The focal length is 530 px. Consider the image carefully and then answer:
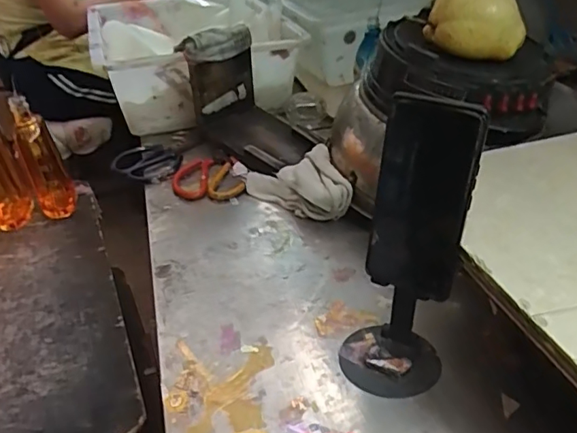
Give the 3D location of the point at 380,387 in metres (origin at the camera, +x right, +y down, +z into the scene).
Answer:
(0.082, 0.152, 0.473)

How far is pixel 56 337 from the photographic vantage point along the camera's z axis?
659 millimetres

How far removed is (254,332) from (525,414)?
0.255m

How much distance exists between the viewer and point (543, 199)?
48.1cm

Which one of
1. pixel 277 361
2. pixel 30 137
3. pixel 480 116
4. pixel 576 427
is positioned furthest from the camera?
pixel 30 137

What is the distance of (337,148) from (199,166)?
0.216 meters

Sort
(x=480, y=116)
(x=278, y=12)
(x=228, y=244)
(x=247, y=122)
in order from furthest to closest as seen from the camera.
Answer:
(x=278, y=12) > (x=247, y=122) > (x=228, y=244) > (x=480, y=116)

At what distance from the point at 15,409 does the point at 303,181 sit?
1.419 ft

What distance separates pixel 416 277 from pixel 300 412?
15.2 centimetres

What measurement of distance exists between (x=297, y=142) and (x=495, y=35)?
0.341 m

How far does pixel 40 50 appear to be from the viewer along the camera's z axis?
1385mm

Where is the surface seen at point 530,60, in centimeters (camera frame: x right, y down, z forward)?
(27.3, -17.5, 59.7)

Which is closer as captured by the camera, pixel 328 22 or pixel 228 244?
pixel 228 244

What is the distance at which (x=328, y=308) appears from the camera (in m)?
0.566

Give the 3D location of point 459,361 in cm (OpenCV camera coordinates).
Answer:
(15.9, 13.5, 49.4)

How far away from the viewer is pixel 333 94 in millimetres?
1062

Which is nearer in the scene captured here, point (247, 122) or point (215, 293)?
point (215, 293)

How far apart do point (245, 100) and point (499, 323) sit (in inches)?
21.32

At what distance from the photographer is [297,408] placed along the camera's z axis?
45.5cm

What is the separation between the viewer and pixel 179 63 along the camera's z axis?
2.679ft

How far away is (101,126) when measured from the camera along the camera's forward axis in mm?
1474

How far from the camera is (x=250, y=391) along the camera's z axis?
18.59 inches
